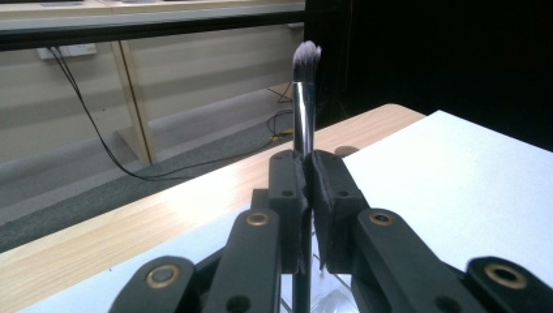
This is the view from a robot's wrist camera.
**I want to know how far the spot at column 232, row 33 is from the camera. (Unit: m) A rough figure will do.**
1.4

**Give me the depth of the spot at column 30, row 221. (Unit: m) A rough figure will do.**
1.2

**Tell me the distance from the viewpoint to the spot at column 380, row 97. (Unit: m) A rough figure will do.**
1.3

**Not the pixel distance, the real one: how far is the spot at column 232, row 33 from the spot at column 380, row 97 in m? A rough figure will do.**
0.8

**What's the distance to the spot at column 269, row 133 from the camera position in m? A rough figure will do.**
1.8

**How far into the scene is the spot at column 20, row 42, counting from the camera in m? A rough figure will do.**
0.7

